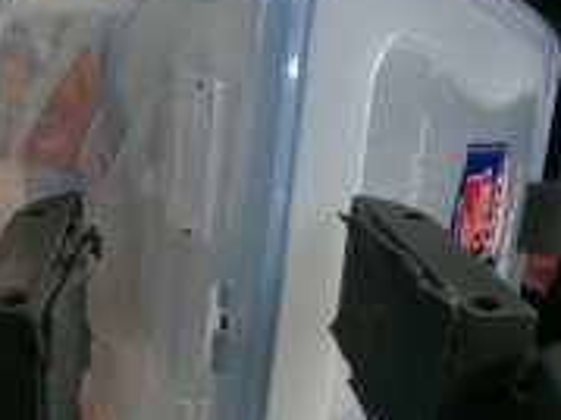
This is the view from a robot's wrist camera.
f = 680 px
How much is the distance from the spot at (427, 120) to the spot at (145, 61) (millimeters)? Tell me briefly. A string stretched from the spot at (427, 120) to the spot at (145, 61) would measure 93 mm.
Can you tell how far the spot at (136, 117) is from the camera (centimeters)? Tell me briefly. In this image, the depth of the spot at (136, 117) is roughly 12.4 cm.
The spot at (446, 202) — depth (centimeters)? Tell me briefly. From the viewpoint of this photo, the spot at (446, 202) is 20.9 cm away.
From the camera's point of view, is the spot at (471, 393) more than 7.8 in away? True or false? false
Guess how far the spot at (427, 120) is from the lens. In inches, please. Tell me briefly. The camera sees the spot at (427, 120) at a depth of 7.5 in.
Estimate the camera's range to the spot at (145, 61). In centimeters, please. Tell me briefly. The spot at (145, 61) is at a depth of 12.1 cm.
